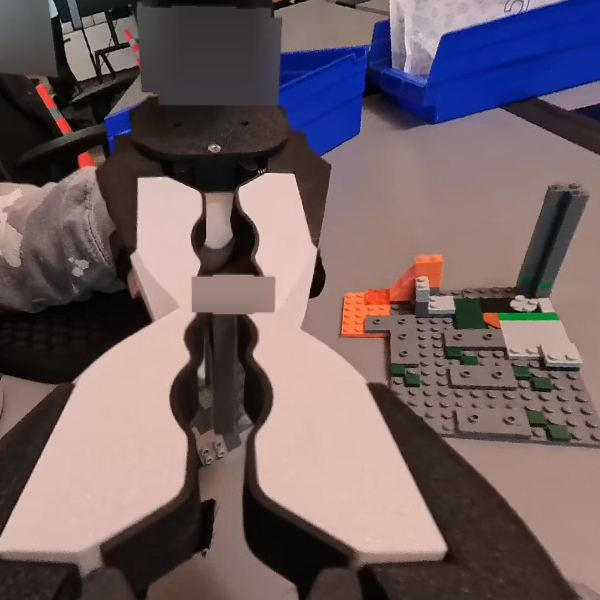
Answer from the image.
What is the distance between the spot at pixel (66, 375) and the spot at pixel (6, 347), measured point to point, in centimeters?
7 cm
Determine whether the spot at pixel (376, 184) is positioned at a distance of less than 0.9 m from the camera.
yes
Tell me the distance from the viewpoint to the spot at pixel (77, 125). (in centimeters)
317 cm
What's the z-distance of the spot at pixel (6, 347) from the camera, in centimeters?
33 cm
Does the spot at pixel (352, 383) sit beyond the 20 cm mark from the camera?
no
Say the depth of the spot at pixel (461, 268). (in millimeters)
371 mm
